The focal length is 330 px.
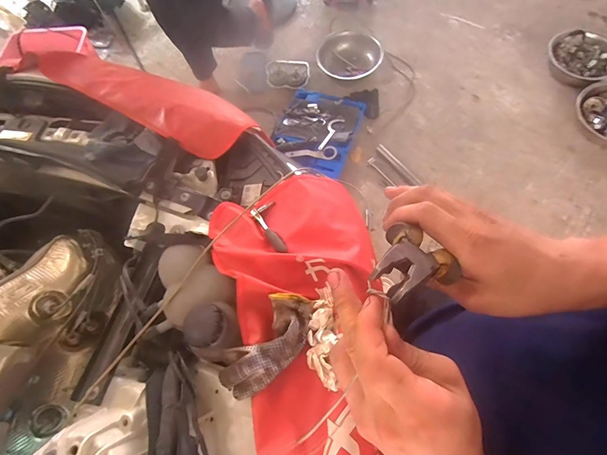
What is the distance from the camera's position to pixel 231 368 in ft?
1.549

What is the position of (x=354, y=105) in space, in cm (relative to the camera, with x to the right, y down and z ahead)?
(28.3, -67.3, 179.6)

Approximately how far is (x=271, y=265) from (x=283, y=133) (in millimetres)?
1298

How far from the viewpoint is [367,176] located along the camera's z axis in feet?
5.423

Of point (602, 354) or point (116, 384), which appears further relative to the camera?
point (116, 384)

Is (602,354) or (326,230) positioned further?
(326,230)

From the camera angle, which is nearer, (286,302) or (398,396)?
(398,396)

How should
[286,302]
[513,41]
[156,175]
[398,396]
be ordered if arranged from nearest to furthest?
[398,396], [286,302], [156,175], [513,41]

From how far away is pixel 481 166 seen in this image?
1.654m

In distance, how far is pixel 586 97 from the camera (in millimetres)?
1688

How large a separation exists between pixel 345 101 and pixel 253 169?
1.289 meters

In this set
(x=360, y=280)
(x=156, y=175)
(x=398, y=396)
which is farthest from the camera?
(x=156, y=175)

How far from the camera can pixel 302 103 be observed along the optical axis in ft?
5.886

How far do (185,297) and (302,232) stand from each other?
23.5cm

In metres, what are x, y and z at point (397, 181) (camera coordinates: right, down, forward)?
(0.477, -0.235, 1.652)

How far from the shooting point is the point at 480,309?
0.251 metres

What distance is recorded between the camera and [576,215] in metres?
1.558

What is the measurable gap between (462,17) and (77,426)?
277.2 centimetres

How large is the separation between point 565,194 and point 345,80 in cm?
127.0

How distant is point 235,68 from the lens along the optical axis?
1.947m

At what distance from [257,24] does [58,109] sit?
1128 millimetres

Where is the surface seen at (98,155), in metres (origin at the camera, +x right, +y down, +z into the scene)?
(-0.439, -0.155, 0.698)

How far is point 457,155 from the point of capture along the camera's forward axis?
5.502ft
